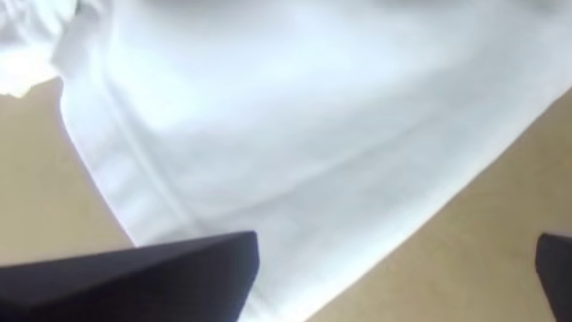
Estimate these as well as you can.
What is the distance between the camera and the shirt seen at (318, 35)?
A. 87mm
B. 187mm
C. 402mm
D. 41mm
B.

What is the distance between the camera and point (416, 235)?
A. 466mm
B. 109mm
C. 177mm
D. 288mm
C.

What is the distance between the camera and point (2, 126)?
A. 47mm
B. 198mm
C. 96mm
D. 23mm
B.

